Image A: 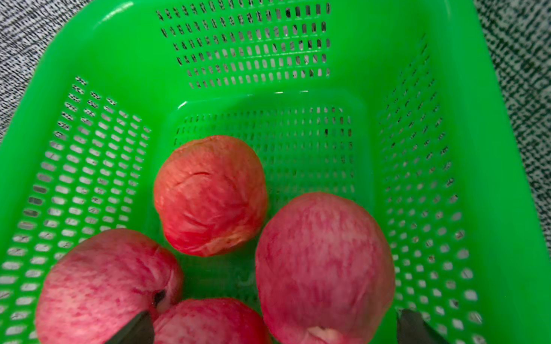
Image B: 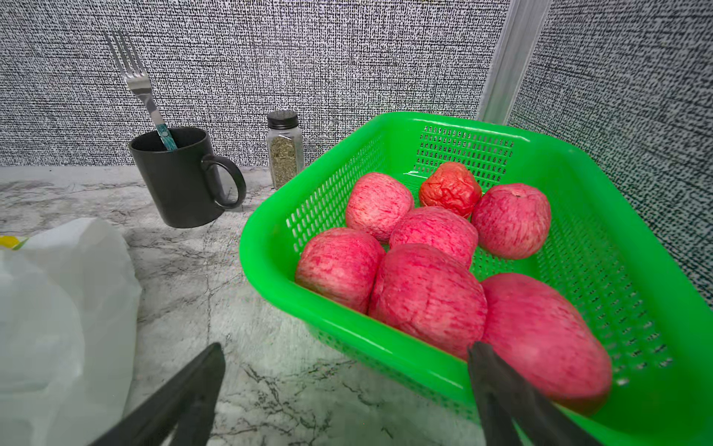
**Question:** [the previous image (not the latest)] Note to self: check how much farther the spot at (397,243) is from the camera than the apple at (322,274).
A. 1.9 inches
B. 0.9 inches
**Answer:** A.

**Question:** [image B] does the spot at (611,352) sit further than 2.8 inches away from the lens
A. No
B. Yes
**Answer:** B.

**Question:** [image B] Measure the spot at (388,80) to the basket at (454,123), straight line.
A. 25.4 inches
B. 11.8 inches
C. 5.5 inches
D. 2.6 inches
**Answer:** C.

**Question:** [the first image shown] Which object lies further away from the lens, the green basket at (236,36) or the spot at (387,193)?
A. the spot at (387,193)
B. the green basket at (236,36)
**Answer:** B.

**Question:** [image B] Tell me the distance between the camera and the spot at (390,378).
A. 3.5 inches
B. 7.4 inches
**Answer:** B.

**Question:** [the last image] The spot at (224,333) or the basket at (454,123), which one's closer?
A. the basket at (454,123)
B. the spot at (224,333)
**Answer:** B.

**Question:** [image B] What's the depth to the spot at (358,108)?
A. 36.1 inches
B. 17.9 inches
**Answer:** B.

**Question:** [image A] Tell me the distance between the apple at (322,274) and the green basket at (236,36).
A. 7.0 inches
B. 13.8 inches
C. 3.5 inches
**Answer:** A.

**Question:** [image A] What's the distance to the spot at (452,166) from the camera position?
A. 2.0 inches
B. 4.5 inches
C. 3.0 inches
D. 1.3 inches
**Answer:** B.

